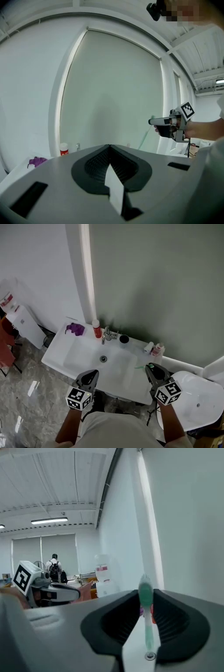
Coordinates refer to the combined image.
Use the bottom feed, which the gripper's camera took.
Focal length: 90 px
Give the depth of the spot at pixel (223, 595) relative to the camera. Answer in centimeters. 26.7 centimeters.
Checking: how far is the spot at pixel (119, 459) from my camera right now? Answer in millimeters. 1002 millimeters.
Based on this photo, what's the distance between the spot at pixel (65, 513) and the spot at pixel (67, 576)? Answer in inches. 115.1 inches.
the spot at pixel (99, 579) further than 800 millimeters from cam Yes.
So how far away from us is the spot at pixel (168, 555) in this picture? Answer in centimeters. 64.1 centimeters.
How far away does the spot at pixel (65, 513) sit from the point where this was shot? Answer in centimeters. 333.3 centimeters.
